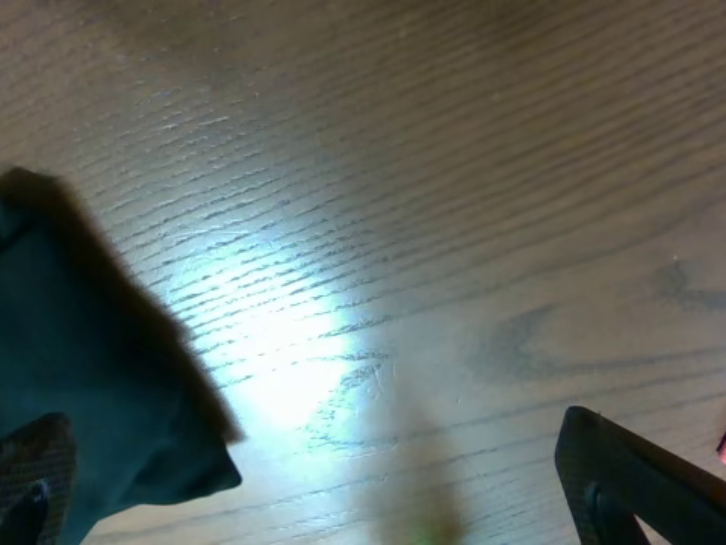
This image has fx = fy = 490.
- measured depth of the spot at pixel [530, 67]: 177 mm
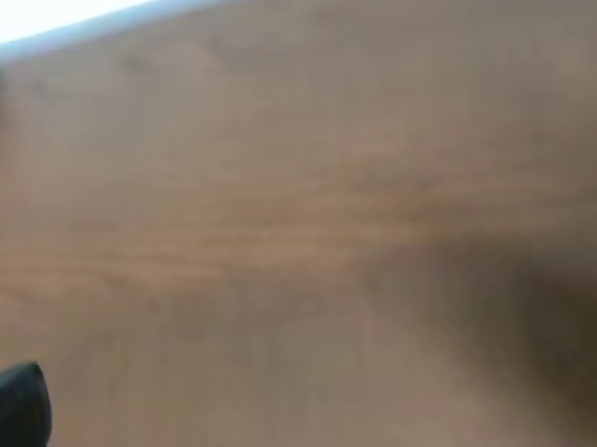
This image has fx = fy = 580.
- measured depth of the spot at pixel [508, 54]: 410 mm
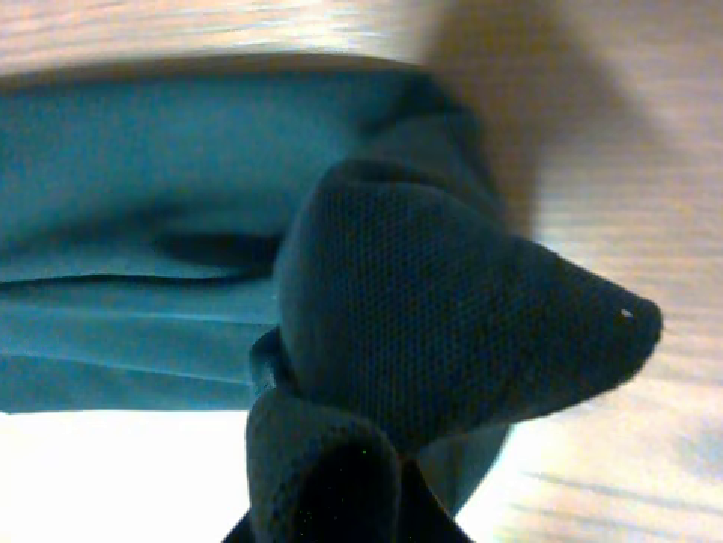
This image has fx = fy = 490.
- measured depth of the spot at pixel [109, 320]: 226 mm
